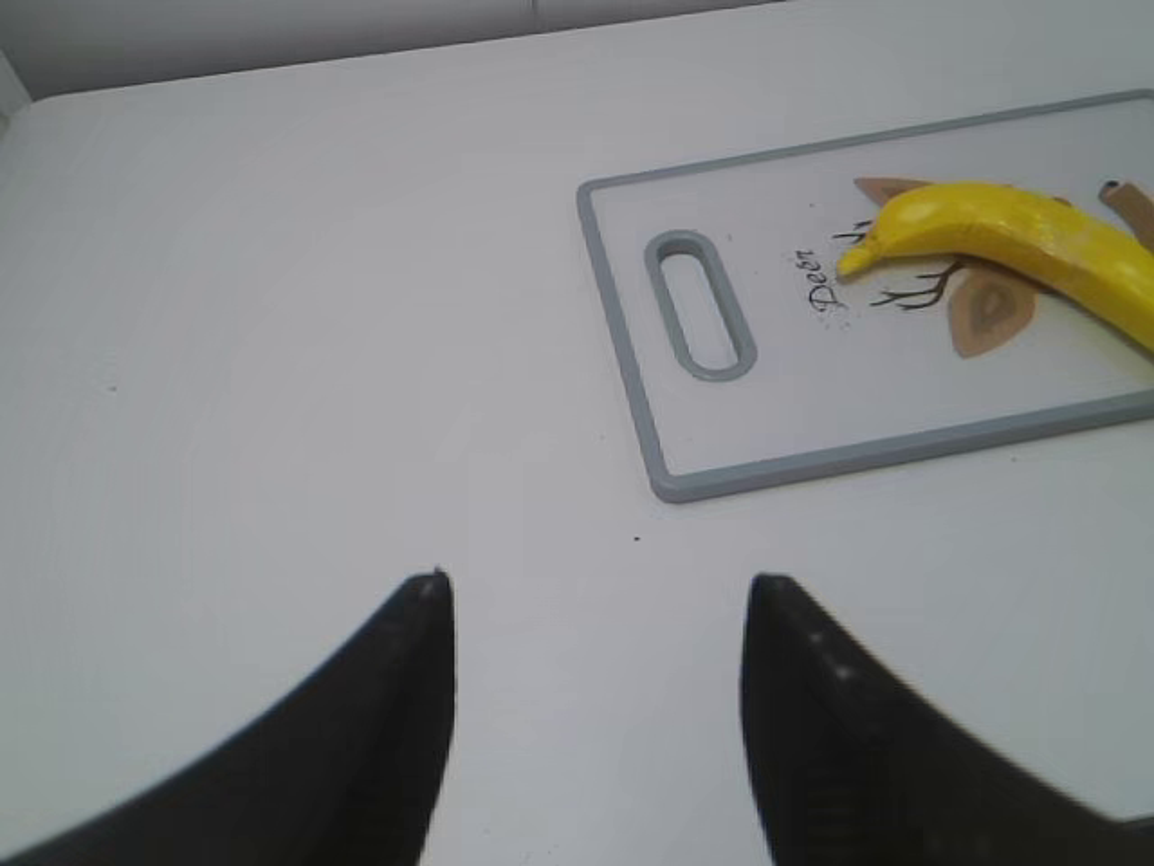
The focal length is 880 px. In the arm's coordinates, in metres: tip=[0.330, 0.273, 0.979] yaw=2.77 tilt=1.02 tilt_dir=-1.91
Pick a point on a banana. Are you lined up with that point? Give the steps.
Banana: at (1043, 239)
Where the gripper would land if lowered vertically: below the picture
Error right in the picture ≈ 0.209 m
Error up in the picture ≈ 0.281 m
Picture right, in the arm's axes = (cos(yaw), sin(yaw)) = (cos(2.77), sin(2.77)) = (-0.932, 0.363)
Picture up, in the arm's axes = (-sin(yaw), cos(yaw)) = (-0.363, -0.932)
Move = error right × picture right + error up × picture up = 0.209 × (-0.932, 0.363) + 0.281 × (-0.363, -0.932) = (-0.297, -0.186) m
New position = tip + move = (0.330, 0.273) + (-0.297, -0.186) = (0.033, 0.087) m
Distance to move = √((-0.297)² + (-0.186)²) = 0.350 m
Lined up (within 0.02 m)? 0.350 ≥ 0.02, so no
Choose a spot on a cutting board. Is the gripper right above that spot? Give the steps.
Cutting board: at (770, 374)
Where the gripper would land if lowered vertically: below the picture
Error right in the picture ≈ 0.078 m
Error up in the picture ≈ 0.228 m
Picture right, in the arm's axes = (cos(yaw), sin(yaw)) = (cos(2.77), sin(2.77)) = (-0.932, 0.363)
Picture up, in the arm's axes = (-sin(yaw), cos(yaw)) = (-0.363, -0.932)
Move = error right × picture right + error up × picture up = 0.078 × (-0.932, 0.363) + 0.228 × (-0.363, -0.932) = (-0.155, -0.184) m
New position = tip + move = (0.330, 0.273) + (-0.155, -0.184) = (0.175, 0.089) m
Distance to move = √((-0.155)² + (-0.184)²) = 0.241 m
Lined up (within 0.02 m)? 0.241 ≥ 0.02, so no
